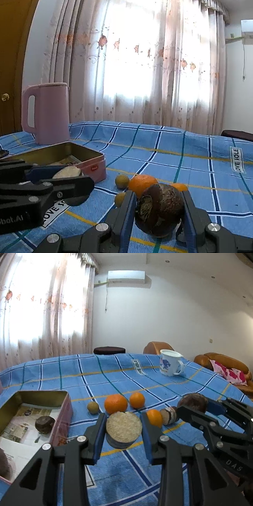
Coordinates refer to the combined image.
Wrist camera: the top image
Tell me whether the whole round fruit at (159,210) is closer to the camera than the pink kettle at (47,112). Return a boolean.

true

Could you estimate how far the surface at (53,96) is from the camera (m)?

0.535 meters

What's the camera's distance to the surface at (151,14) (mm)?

1396 millimeters

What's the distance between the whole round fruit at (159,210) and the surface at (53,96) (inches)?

21.6 inches

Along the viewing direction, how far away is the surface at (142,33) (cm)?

138.5 centimeters

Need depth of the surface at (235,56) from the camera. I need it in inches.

81.5 inches

